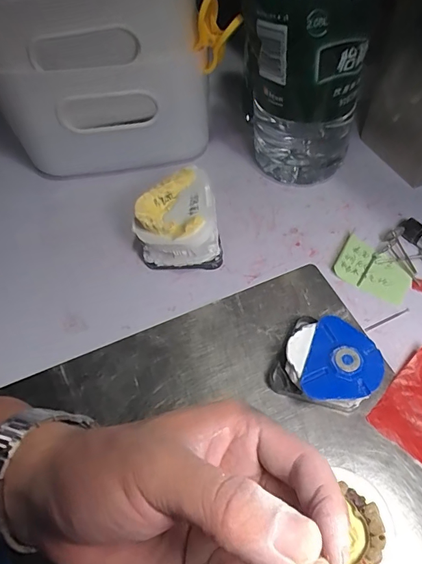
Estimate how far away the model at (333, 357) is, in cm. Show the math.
Edges: (284, 342), (377, 390)
Actual size ≈ 7.6 cm
Apparent size = √((377 − 284)² + (390 − 342)²) = 105 px
Focal length ≈ 410 px
Depth = focal length × actual size ÷ apparent size = 410 × 7.6 ÷ 105 = 29.7 cm
